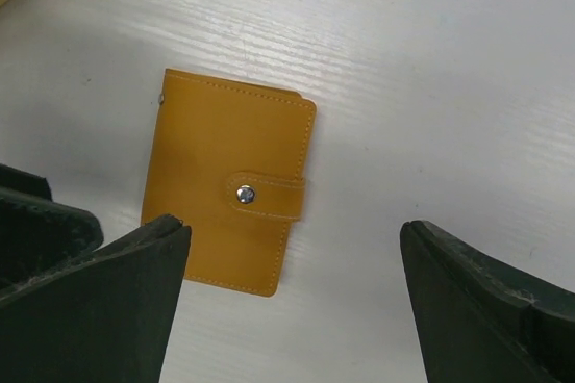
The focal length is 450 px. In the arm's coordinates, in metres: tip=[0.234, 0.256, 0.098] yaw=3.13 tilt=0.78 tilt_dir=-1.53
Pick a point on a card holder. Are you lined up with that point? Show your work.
Card holder: pixel (234, 125)
Spot straight below the gripper: (302, 197)
Error right in the image ~ -0.033 m
Error up in the image ~ 0.035 m
Image right, in the arm's axes = (cos(yaw), sin(yaw)) = (cos(3.13), sin(3.13)) = (-1.000, 0.012)
Image up, in the arm's axes = (-sin(yaw), cos(yaw)) = (-0.012, -1.000)
Move = error right * image right + error up * image up = -0.033 * (-1.000, 0.012) + 0.035 * (-0.012, -1.000) = (0.033, -0.035) m
Goal = tip + move = (0.234, 0.256) + (0.033, -0.035) = (0.267, 0.221) m
Distance to move = sqrt(0.033**2 + (-0.035)**2) = 0.048 m
Lined up (within 0.02 m)? 0.048 >= 0.02, so no
